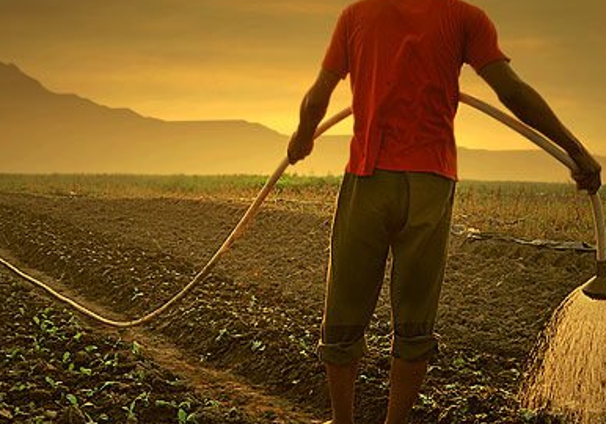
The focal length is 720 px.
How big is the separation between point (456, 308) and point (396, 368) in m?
4.85

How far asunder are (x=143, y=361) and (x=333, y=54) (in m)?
3.10

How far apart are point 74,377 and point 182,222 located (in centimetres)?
1439

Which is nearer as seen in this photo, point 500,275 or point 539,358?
point 539,358

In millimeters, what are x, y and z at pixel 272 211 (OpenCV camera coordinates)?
(-809, -20, 18799)

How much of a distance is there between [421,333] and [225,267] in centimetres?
794

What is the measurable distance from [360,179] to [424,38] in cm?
76

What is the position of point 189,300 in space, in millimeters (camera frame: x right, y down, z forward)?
(-1332, 1036, 8359)

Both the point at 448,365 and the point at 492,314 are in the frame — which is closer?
the point at 448,365

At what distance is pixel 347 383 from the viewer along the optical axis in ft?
13.1

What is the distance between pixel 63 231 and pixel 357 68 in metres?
13.6

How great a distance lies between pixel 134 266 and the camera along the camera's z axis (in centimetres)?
1088

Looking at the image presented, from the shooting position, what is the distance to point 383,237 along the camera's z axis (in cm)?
378

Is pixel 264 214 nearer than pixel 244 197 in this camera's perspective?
Yes

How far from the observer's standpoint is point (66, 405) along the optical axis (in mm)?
4612

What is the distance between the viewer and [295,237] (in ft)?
48.7

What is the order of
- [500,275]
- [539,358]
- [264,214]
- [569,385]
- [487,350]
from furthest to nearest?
[264,214], [500,275], [487,350], [539,358], [569,385]

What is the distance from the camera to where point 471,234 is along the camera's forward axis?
41.9 feet

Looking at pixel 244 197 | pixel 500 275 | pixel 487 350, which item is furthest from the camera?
pixel 244 197

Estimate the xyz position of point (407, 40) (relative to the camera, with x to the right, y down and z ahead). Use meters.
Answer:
(0.50, -0.83, 3.54)

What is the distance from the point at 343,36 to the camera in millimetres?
3807

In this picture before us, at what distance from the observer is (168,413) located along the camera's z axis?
4621 millimetres

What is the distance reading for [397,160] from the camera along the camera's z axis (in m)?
3.63
